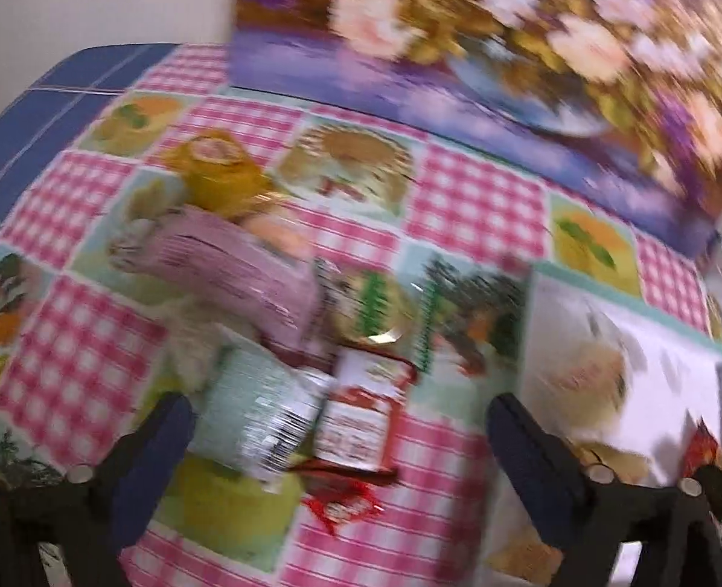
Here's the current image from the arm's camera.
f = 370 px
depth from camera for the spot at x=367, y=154 32.0 centimeters
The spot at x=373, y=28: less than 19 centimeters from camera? no
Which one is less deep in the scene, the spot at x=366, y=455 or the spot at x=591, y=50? the spot at x=366, y=455
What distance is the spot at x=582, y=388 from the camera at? 17.7 centimeters
